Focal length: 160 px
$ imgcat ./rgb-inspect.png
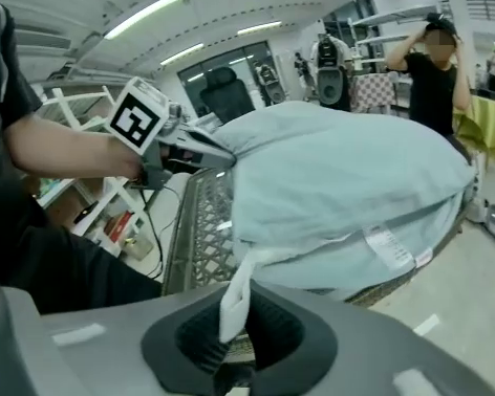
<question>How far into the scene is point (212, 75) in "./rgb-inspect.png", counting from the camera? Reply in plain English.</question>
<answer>Around 118.3 centimeters.</answer>
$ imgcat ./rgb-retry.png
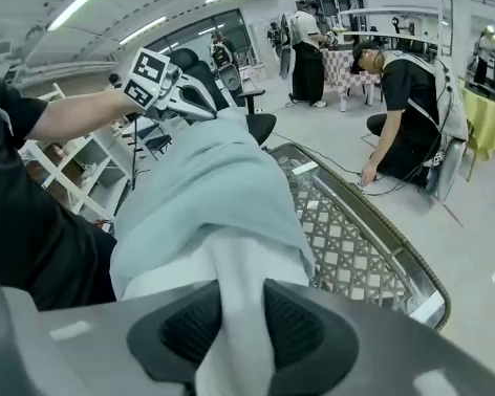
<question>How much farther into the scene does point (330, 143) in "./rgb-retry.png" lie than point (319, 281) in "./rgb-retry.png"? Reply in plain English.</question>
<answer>125.2 centimeters behind.</answer>
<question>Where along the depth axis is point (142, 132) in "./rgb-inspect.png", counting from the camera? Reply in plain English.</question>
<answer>I'd say 16.5 centimeters.</answer>
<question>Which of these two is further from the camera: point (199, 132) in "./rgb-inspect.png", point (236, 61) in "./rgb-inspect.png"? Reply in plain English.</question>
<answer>Point (236, 61) in "./rgb-inspect.png" is the farther one.</answer>
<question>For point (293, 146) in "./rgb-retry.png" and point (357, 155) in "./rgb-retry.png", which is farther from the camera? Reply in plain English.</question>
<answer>Point (357, 155) in "./rgb-retry.png" sits farther back.</answer>
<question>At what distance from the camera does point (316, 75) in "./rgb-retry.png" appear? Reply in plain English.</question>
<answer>The depth is 179.9 centimeters.</answer>
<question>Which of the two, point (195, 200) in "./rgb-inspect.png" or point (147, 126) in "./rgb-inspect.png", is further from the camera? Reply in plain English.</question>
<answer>That's point (195, 200) in "./rgb-inspect.png".</answer>
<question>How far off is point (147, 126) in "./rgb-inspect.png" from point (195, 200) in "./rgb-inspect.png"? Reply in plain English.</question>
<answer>That's roughly 36.0 centimeters.</answer>
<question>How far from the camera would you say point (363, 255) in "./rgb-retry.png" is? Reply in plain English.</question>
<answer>Roughly 25.5 centimeters.</answer>
